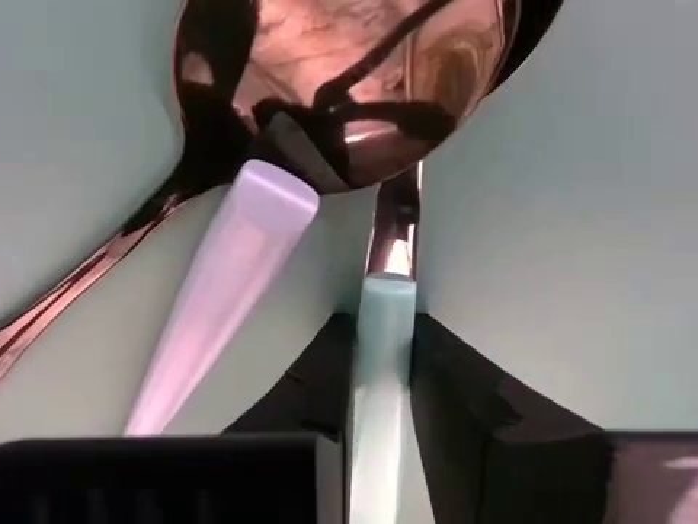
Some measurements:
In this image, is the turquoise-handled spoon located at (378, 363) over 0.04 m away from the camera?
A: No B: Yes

B

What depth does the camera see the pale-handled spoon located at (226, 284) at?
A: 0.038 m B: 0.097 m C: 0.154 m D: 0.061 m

B

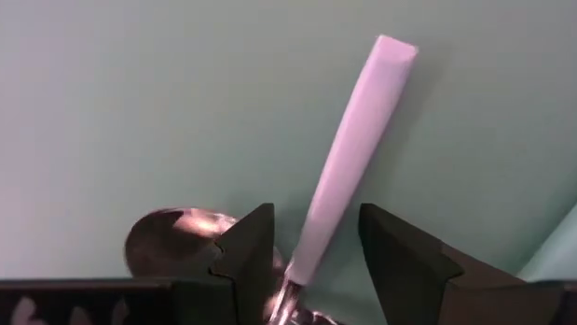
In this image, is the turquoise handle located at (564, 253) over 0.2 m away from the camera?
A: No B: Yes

A

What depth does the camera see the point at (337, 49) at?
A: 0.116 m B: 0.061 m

A

